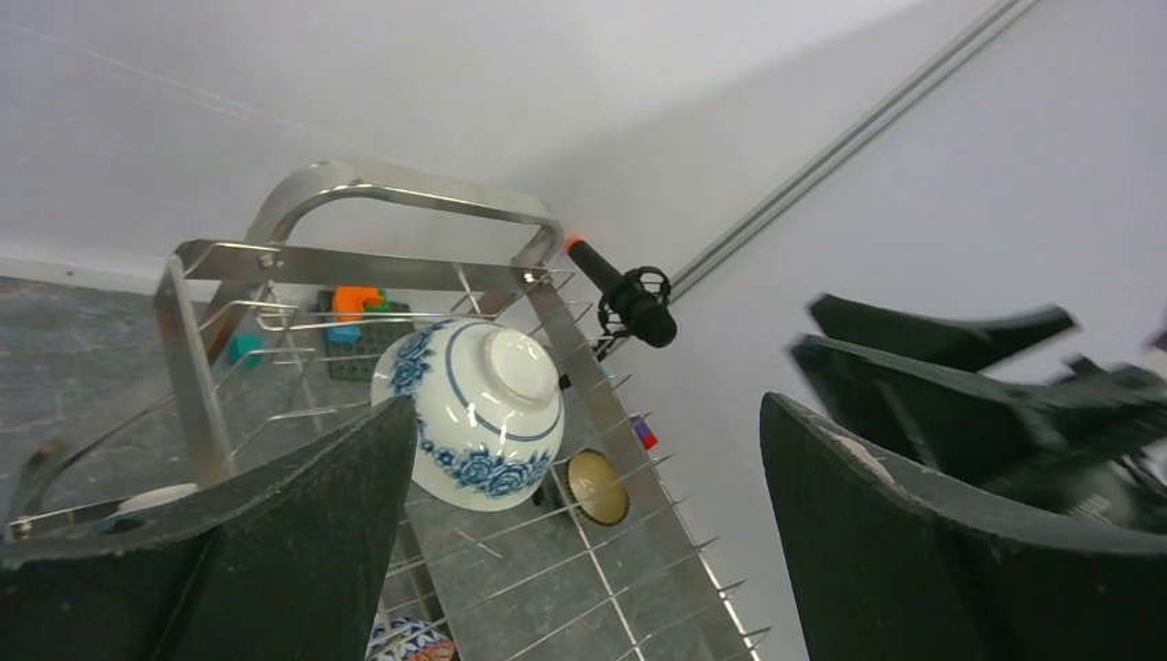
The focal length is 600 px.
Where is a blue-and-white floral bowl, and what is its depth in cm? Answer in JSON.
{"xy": [475, 372], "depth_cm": 30.5}
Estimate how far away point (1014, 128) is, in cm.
74.2
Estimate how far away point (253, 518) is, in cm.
7.8
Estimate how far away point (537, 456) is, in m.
0.319
